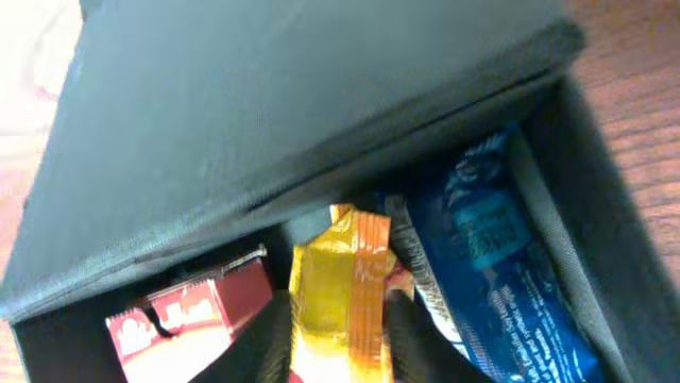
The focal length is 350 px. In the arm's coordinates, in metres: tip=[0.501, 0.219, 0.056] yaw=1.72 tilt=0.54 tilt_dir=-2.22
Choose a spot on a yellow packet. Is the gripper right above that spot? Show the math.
Yellow packet: pixel (340, 278)
Spot straight below the gripper: (336, 316)
Error right in the picture ≈ 0.002 m
Error up in the picture ≈ 0.012 m
Picture right, in the arm's axes = (cos(yaw), sin(yaw)) = (cos(1.72), sin(1.72)) = (-0.149, 0.989)
Picture up, in the arm's axes = (-sin(yaw), cos(yaw)) = (-0.989, -0.149)
Move = error right · picture right + error up · picture up = 0.002 · (-0.149, 0.989) + 0.012 · (-0.989, -0.149) = (-0.012, 0.000) m
New position = tip + move = (0.501, 0.219) + (-0.012, 0.000) = (0.489, 0.219) m
Length of the move = √((-0.012)² + 0.000²) = 0.012 m
Lined up (within 0.02 m)? 0.012 < 0.02, so yes
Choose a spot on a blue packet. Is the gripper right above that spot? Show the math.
Blue packet: pixel (489, 245)
Spot straight below the gripper: (336, 316)
Error right in the picture ≈ 0.038 m
Error up in the picture ≈ 0.020 m
Picture right, in the arm's axes = (cos(yaw), sin(yaw)) = (cos(1.72), sin(1.72)) = (-0.149, 0.989)
Picture up, in the arm's axes = (-sin(yaw), cos(yaw)) = (-0.989, -0.149)
Move = error right · picture right + error up · picture up = 0.038 · (-0.149, 0.989) + 0.020 · (-0.989, -0.149) = (-0.025, 0.035) m
New position = tip + move = (0.501, 0.219) + (-0.025, 0.035) = (0.476, 0.254) m
Length of the move = √((-0.025)² + 0.035²) = 0.043 m
Lined up (within 0.02 m)? 0.043 ≥ 0.02, so no
